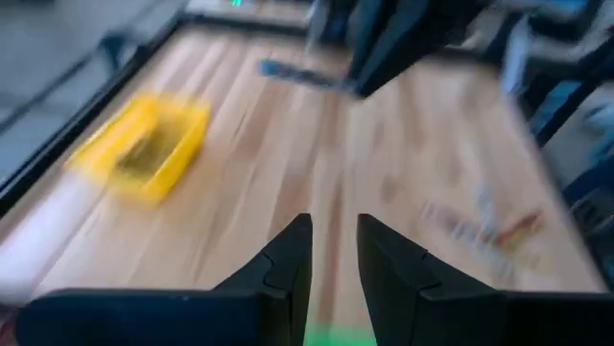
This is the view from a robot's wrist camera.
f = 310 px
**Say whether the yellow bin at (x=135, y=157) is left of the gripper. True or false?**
True.

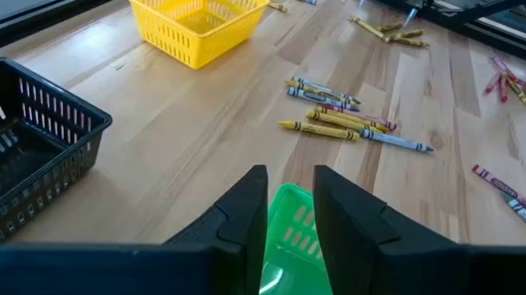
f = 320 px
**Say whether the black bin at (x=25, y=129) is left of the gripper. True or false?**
True.

